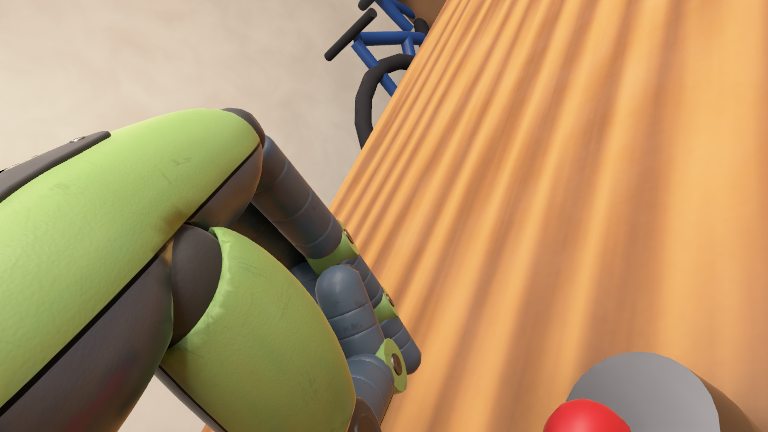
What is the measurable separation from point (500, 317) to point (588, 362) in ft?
0.18

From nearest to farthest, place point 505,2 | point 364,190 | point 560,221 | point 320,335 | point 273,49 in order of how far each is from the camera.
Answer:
point 320,335 → point 560,221 → point 364,190 → point 505,2 → point 273,49

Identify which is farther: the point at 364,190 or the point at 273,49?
the point at 273,49

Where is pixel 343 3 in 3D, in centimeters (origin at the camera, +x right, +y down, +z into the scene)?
(-33.4, -175.2, 383.4)

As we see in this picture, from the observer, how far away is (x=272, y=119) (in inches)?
125.40

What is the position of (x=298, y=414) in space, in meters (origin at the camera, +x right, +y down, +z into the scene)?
(-0.016, 0.037, 0.086)

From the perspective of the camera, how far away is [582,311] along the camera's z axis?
0.20 meters

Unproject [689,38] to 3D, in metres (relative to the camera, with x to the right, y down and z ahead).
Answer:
(0.167, -0.097, 0.254)

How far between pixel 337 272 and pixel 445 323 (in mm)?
132

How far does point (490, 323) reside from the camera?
0.23 meters

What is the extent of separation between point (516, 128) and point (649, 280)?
0.18 meters

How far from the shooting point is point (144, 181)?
0.251 ft

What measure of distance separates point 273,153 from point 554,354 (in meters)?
0.14

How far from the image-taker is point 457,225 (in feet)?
1.03

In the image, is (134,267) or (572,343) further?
(572,343)

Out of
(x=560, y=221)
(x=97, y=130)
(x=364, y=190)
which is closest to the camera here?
(x=560, y=221)

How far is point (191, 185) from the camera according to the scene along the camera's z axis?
85 millimetres

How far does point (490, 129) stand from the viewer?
368 mm

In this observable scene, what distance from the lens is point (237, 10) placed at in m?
3.22

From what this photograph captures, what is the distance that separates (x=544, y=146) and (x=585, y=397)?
19.4 centimetres

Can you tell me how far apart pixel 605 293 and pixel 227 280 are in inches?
6.54

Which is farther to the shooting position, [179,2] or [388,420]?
[179,2]

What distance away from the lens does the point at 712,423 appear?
10.6 cm
